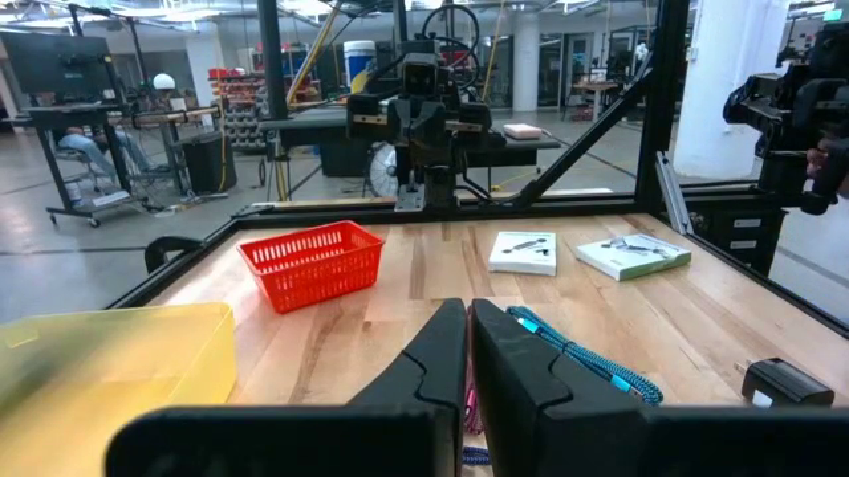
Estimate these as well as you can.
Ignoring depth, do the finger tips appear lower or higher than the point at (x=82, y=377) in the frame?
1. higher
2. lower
1.

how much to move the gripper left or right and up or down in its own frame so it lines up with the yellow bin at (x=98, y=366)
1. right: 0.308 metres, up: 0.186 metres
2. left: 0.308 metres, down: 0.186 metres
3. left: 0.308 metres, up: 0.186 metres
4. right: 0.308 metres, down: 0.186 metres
2.

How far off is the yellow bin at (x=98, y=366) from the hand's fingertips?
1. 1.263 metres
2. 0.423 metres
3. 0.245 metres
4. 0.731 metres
2.

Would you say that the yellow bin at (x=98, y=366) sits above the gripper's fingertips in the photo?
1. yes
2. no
2.

